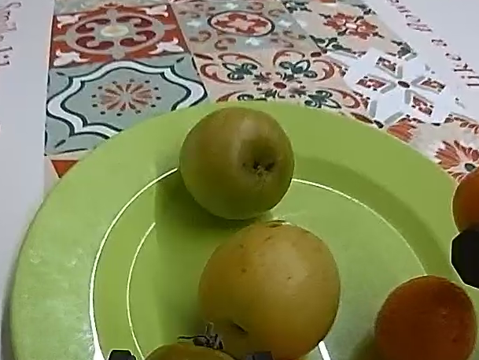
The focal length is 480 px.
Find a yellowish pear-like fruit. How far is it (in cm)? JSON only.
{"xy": [267, 289], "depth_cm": 14.8}
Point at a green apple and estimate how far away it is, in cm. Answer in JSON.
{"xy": [234, 161], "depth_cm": 19.0}
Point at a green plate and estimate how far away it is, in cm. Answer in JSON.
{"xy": [53, 306], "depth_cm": 17.4}
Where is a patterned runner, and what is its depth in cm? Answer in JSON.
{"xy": [196, 22], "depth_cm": 35.3}
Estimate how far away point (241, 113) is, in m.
0.196
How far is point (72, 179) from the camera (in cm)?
20.9
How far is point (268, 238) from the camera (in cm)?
15.5
